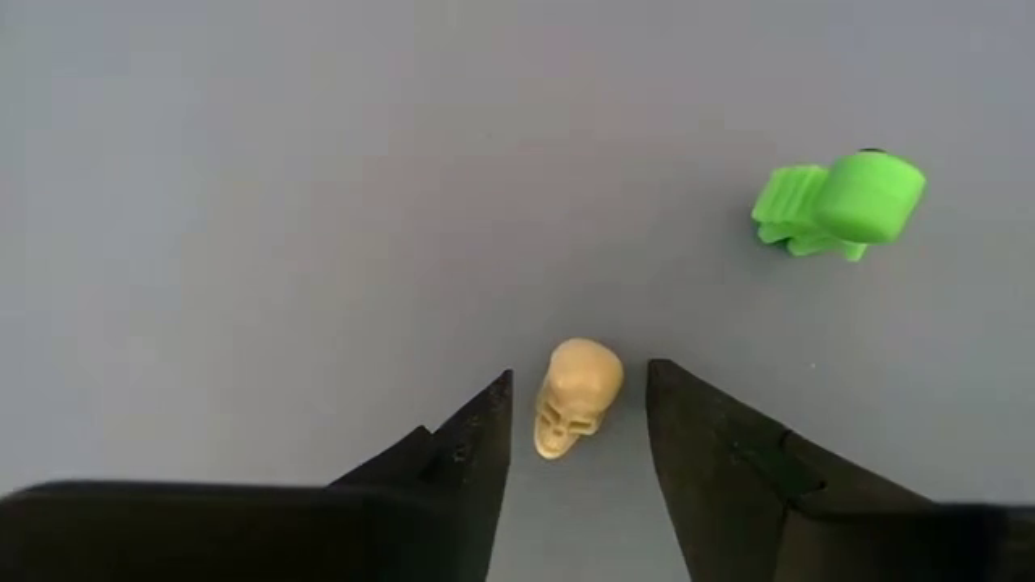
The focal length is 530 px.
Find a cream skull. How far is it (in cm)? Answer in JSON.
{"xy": [578, 396], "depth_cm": 9.8}
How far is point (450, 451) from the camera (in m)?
0.066
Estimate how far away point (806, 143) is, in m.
0.098
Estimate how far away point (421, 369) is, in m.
0.110
